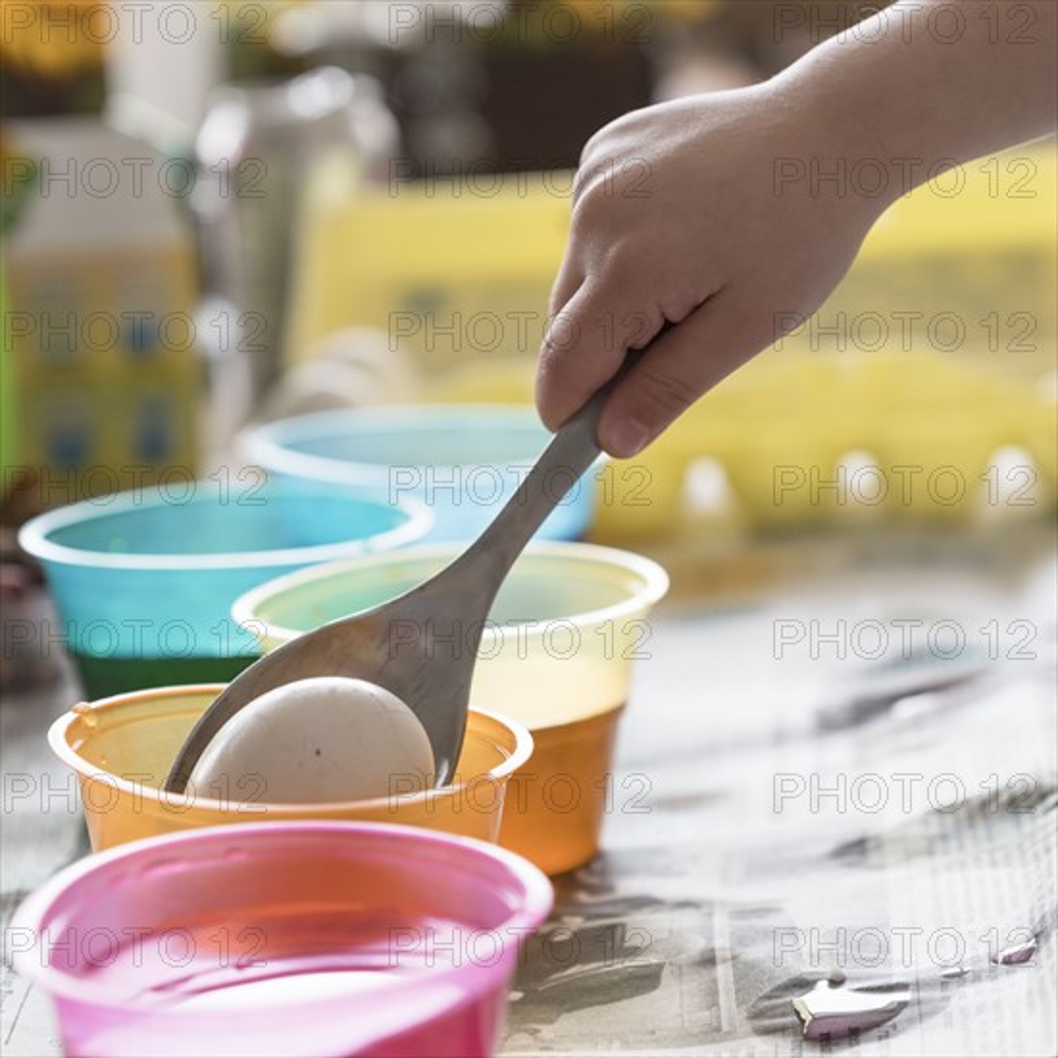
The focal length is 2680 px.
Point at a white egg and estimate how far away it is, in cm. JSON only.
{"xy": [318, 745], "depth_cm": 58.9}
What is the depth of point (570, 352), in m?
0.647
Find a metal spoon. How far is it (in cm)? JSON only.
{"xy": [420, 620], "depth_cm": 64.7}
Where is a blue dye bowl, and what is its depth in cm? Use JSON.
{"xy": [189, 572], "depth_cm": 73.8}
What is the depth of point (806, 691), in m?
0.836
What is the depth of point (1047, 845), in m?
0.679
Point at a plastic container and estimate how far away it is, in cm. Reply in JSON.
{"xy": [168, 716], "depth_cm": 65.7}
